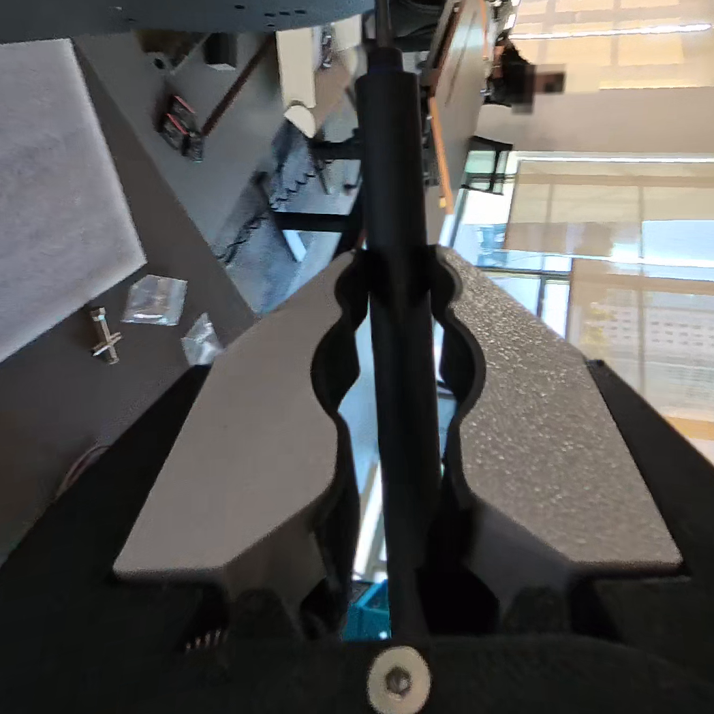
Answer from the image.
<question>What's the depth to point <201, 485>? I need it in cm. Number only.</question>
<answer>7.8</answer>
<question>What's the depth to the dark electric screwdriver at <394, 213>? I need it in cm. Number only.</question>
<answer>13.2</answer>
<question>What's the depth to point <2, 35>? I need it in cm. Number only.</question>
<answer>24.5</answer>
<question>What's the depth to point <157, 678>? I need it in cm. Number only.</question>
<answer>5.6</answer>
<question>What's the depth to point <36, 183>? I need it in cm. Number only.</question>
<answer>36.1</answer>
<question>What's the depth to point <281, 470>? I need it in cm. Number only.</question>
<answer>7.9</answer>
